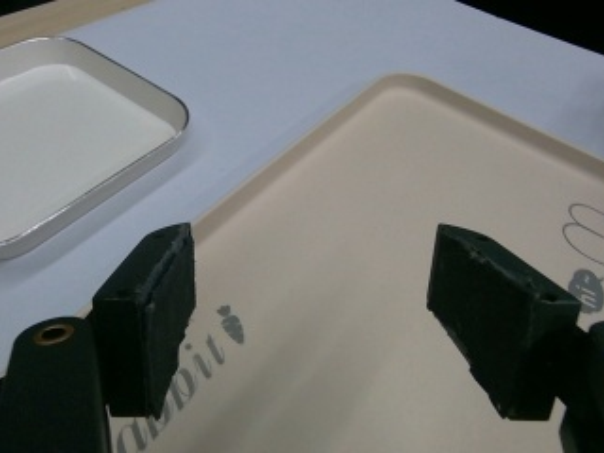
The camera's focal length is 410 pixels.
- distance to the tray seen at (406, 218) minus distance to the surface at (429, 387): 6.5 cm
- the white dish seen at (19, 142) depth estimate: 25.1 cm
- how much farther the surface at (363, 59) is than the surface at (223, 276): 16.9 cm
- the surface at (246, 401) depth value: 17.2 cm
